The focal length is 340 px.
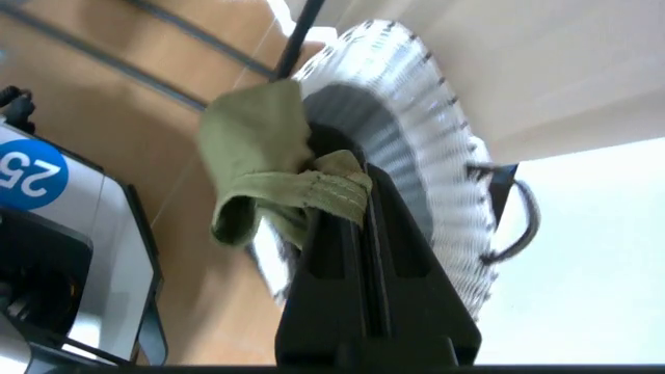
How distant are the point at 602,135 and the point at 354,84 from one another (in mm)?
517

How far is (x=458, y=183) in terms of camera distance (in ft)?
1.616

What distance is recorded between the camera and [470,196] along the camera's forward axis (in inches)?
18.75

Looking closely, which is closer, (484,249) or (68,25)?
(484,249)

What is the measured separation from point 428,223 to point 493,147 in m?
0.495

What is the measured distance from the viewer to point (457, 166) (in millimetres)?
491

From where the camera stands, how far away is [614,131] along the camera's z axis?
64.1 cm

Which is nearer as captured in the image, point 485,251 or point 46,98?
point 485,251

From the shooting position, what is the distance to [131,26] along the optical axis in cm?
68.3

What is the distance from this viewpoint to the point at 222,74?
0.770 m

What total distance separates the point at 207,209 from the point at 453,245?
1.766ft

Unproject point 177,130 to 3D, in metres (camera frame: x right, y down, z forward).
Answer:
(-0.339, -0.128, 0.737)

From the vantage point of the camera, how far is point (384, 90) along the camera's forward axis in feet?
1.752

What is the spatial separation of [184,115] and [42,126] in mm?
268

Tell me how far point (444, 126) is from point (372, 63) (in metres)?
0.140

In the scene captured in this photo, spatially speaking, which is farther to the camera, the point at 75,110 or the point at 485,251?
the point at 75,110

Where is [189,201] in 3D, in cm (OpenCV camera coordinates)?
(-32.0, 2.8, 75.9)

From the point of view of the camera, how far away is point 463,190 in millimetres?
484

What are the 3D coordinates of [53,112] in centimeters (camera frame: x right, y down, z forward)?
(-55.4, -15.1, 66.2)

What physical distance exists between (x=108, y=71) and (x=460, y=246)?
0.756m

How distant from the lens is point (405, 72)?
1.580 ft
